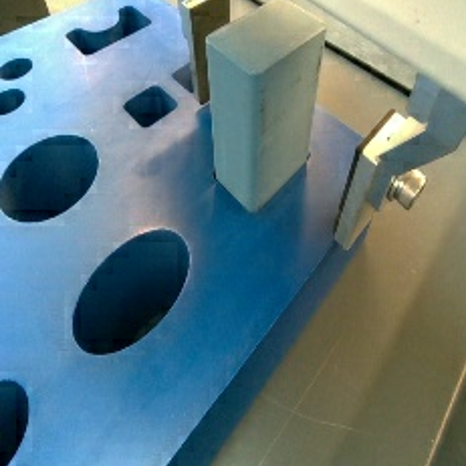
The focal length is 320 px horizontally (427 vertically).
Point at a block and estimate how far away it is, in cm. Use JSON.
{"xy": [263, 65], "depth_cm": 10.3}
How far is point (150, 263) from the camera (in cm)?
14.9
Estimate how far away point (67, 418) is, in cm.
9.5
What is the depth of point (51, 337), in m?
0.111
